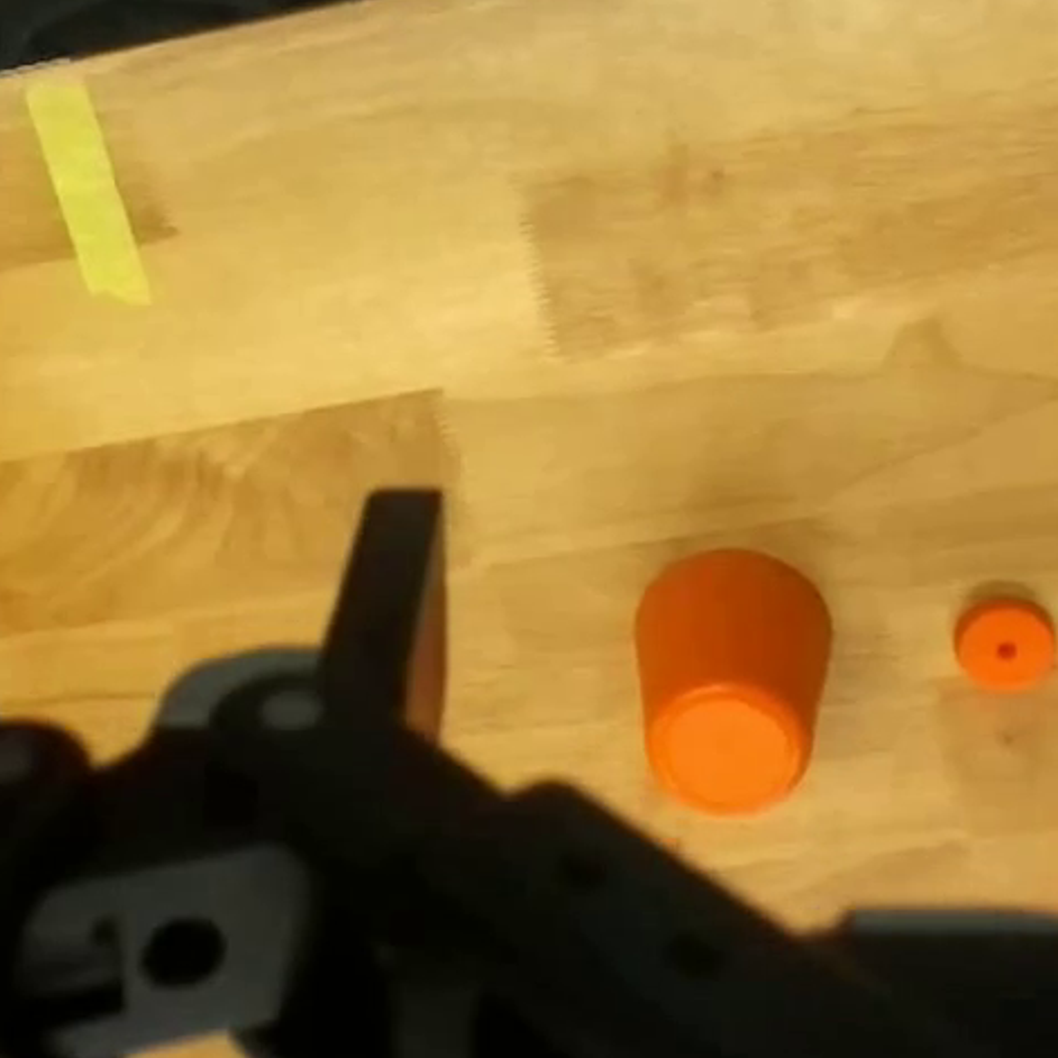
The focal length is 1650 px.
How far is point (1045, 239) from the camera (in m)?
0.584
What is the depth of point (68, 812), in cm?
10.5
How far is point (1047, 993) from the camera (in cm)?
9.1
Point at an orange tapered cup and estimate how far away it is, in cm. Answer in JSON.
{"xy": [733, 614], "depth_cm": 60.2}
